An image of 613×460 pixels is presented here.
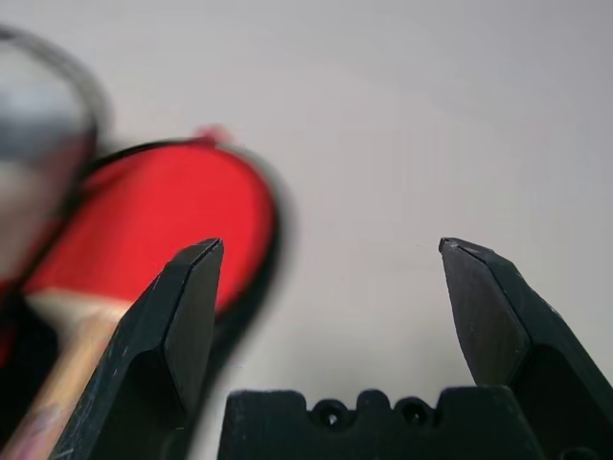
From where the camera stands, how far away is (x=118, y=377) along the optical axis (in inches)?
2.94

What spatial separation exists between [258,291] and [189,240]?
0.197 feet

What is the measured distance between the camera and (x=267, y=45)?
16.21 inches

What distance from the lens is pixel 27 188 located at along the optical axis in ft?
0.922

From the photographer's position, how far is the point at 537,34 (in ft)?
1.404

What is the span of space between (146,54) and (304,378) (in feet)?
1.227

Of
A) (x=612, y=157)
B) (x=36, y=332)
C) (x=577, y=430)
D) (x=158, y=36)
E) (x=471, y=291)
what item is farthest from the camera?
(x=158, y=36)

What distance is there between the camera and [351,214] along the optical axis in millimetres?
267

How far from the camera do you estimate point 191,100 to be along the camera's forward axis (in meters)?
0.349

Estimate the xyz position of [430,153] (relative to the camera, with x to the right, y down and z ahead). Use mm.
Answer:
(105, -61, 305)

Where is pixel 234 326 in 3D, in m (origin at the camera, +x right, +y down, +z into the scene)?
(-0.038, 0.056, 0.216)

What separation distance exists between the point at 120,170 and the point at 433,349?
0.256 m

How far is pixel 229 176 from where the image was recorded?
0.285 meters

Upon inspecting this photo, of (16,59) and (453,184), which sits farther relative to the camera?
(16,59)

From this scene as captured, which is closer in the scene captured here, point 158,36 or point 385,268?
point 385,268

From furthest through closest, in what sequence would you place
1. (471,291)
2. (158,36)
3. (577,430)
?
(158,36) > (471,291) > (577,430)

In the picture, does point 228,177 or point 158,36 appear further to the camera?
point 158,36

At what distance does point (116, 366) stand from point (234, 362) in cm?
13.5

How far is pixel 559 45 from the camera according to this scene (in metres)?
0.412

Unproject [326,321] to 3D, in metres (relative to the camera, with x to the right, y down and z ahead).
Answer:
(0.014, 0.053, 0.219)

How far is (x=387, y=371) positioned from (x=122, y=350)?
0.507ft

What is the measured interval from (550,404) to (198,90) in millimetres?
362

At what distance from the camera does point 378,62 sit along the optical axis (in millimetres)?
390
